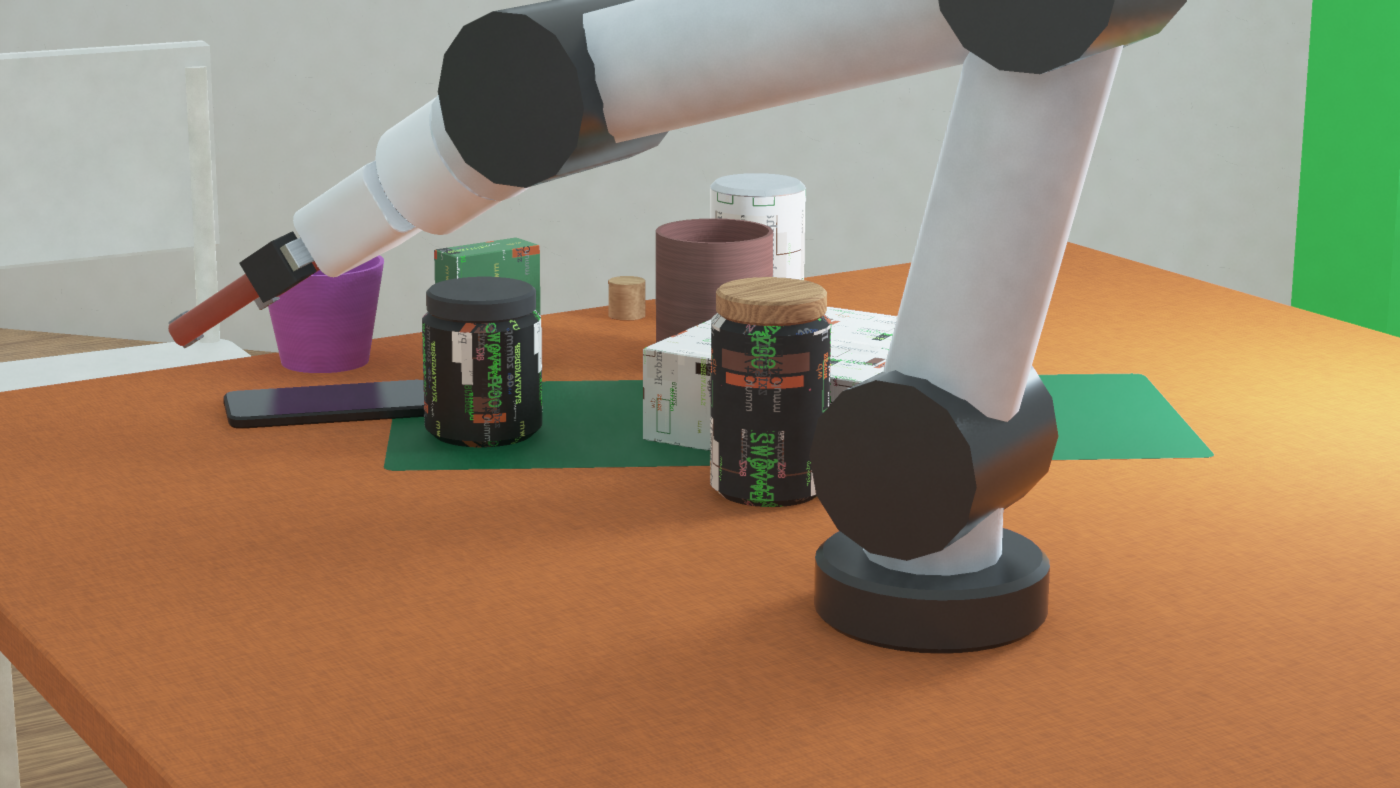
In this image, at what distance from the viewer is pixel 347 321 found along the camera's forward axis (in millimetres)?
1817

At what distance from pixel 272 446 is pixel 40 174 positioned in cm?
160.9

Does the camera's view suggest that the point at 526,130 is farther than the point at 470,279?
No

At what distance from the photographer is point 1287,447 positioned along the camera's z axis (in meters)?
1.66

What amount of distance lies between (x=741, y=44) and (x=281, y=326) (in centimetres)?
63.1

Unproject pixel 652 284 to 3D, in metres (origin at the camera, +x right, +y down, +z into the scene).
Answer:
(-0.089, -0.206, 4.737)

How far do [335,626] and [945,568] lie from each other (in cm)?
32.6

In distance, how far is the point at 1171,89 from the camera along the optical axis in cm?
435.9

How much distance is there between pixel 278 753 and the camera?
1186 mm

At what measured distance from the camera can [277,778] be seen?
1.16 m

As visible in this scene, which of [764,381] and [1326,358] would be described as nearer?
[764,381]

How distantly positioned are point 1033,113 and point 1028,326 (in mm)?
116

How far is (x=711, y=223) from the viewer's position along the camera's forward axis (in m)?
1.88

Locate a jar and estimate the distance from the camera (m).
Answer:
[767, 388], 1.512 m

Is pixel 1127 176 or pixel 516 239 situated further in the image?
pixel 1127 176

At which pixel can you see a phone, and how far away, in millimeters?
(324, 404), 1720 millimeters

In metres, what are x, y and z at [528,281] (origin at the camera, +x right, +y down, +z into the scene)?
(-0.124, -0.081, 1.818)

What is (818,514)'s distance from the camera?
5.007 ft

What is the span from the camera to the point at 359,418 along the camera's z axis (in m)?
1.71
